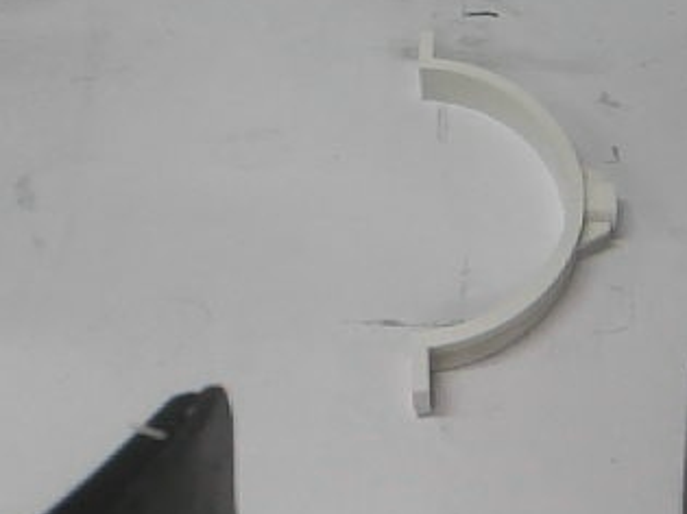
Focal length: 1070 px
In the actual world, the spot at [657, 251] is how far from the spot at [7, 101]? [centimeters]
It comes to 26.0 cm.

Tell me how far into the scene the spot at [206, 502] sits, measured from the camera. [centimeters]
The depth is 10.5 cm.

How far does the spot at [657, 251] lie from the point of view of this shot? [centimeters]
Roughly 38.1 cm from the viewpoint.

